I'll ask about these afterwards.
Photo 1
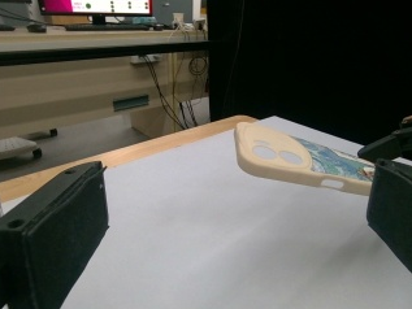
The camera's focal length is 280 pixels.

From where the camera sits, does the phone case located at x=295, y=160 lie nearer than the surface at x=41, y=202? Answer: no
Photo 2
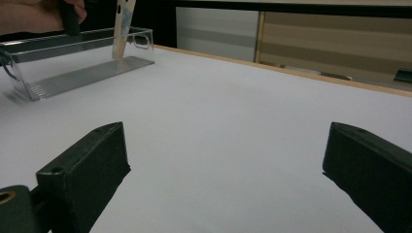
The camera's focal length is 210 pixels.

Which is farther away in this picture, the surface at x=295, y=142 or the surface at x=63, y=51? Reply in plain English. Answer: From the camera's viewpoint, the farther of the surface at x=295, y=142 and the surface at x=63, y=51 is the surface at x=63, y=51.
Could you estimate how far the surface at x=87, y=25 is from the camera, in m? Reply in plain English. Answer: The surface at x=87, y=25 has a depth from the camera of 1.1 metres.
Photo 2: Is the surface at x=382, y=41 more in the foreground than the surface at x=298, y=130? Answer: no
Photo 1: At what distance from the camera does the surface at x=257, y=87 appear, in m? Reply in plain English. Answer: In camera coordinates, the surface at x=257, y=87 has a depth of 1.6 metres.
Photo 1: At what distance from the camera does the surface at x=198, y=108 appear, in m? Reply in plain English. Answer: The surface at x=198, y=108 sits 1.9 metres from the camera.
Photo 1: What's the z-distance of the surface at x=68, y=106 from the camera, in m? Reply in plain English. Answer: The distance between the lens and the surface at x=68, y=106 is 1.4 metres.
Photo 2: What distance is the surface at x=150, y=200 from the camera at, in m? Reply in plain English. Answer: The estimated depth of the surface at x=150, y=200 from the camera is 0.2 metres.
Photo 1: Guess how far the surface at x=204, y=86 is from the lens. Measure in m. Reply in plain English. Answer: The camera is separated from the surface at x=204, y=86 by 1.9 metres.
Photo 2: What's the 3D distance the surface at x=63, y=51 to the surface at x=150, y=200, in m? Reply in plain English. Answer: Going straight from the surface at x=63, y=51 to the surface at x=150, y=200 covers 0.3 metres.
